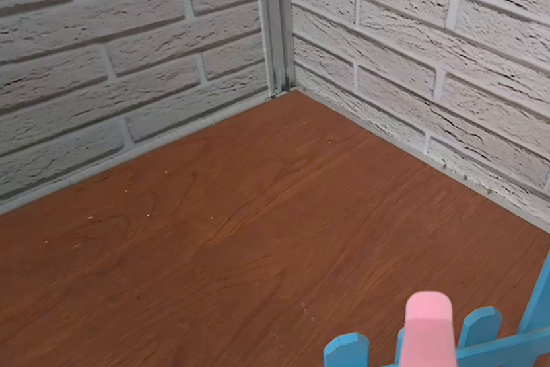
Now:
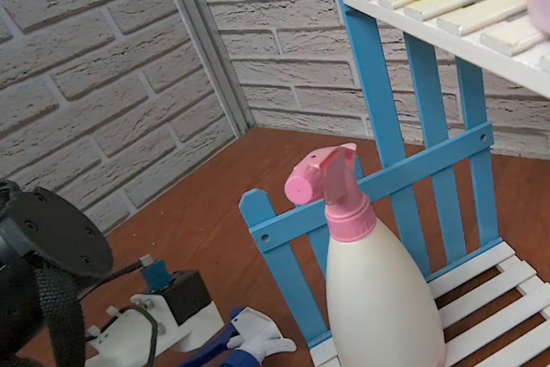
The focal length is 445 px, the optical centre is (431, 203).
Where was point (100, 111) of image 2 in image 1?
[123, 19]
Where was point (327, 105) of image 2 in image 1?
[390, 103]
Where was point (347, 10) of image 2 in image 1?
out of view
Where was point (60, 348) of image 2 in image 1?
moved
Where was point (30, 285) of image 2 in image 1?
moved
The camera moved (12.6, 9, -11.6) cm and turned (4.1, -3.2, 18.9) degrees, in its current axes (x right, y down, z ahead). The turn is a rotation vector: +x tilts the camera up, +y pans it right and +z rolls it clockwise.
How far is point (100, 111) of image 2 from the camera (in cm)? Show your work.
Same point in image 1: (123, 19)
Lens distortion: small, but non-square pixels can throw off triangulation
Depth ≈ 68.7 cm
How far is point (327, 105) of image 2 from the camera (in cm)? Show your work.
Same point in image 1: (390, 103)
Lens distortion: small, but non-square pixels can throw off triangulation
Depth ≈ 78.4 cm
